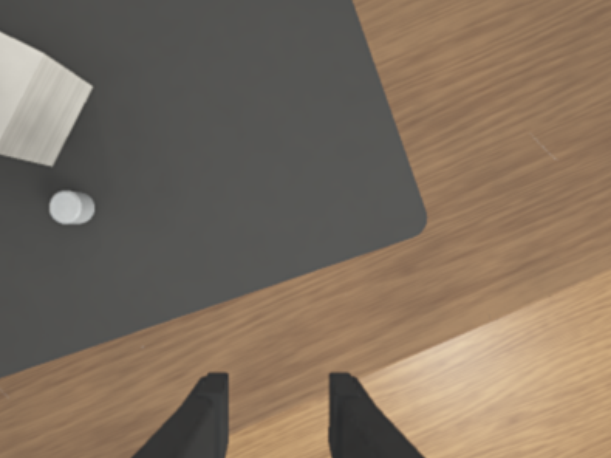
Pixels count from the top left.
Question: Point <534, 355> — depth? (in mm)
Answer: Approx. 1162mm.

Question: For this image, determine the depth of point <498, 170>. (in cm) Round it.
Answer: Approx. 31cm.

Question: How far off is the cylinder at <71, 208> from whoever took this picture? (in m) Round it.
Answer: Approx. 0.28m.

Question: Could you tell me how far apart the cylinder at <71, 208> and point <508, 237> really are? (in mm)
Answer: Approx. 282mm.

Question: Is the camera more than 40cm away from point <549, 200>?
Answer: No.

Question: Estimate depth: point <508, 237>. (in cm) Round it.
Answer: Approx. 31cm.

